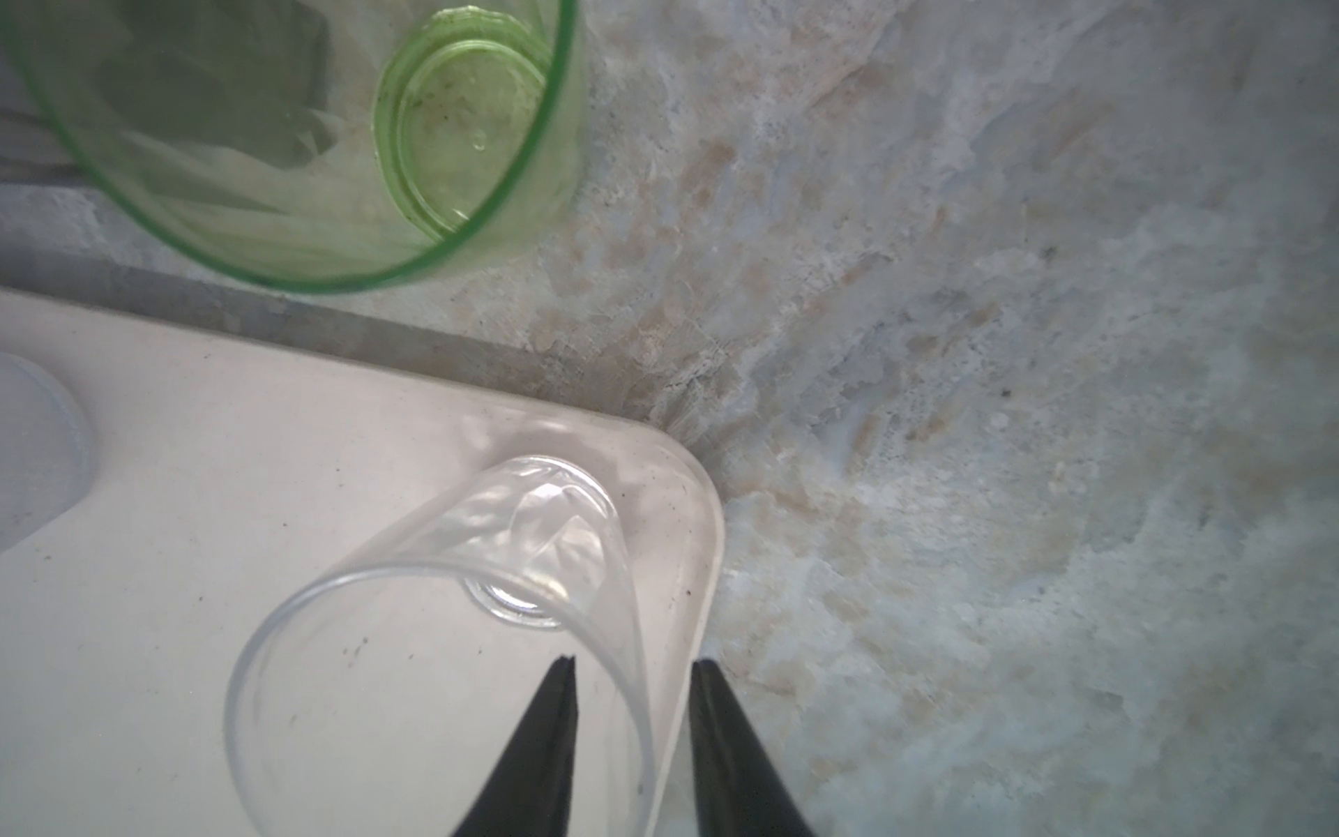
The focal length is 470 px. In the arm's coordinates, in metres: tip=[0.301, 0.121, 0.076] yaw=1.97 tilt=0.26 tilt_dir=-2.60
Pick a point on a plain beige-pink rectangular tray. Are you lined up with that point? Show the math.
Plain beige-pink rectangular tray: pixel (267, 451)
Spot straight below the gripper: (636, 540)
Gap right in the image ~ -0.119 m
Gap up in the image ~ 0.027 m
Image right, in the arm's axes = (cos(yaw), sin(yaw)) = (cos(1.97), sin(1.97)) = (-0.389, 0.921)
Image up, in the arm's axes = (-sin(yaw), cos(yaw)) = (-0.921, -0.389)
Move = gap right * image right + gap up * image up = -0.119 * (-0.389, 0.921) + 0.027 * (-0.921, -0.389) = (0.021, -0.120) m
Goal = tip + move = (0.301, 0.121) + (0.021, -0.120) = (0.322, 0.001) m
Distance to move = sqrt(0.021**2 + (-0.120)**2) = 0.122 m
Lined up (within 0.02 m)? 0.122 >= 0.02, so no
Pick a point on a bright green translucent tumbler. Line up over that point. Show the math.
Bright green translucent tumbler: pixel (374, 176)
Spot straight below the gripper: (636, 540)
Gap right in the image ~ -0.075 m
Gap up in the image ~ 0.104 m
Image right, in the arm's axes = (cos(yaw), sin(yaw)) = (cos(1.97), sin(1.97)) = (-0.389, 0.921)
Image up, in the arm's axes = (-sin(yaw), cos(yaw)) = (-0.921, -0.389)
Move = gap right * image right + gap up * image up = -0.075 * (-0.389, 0.921) + 0.104 * (-0.921, -0.389) = (-0.067, -0.110) m
Goal = tip + move = (0.301, 0.121) + (-0.067, -0.110) = (0.234, 0.011) m
Distance to move = sqrt((-0.067)**2 + (-0.110)**2) = 0.129 m
Lined up before the move (within 0.02 m)? 0.129 >= 0.02, so no
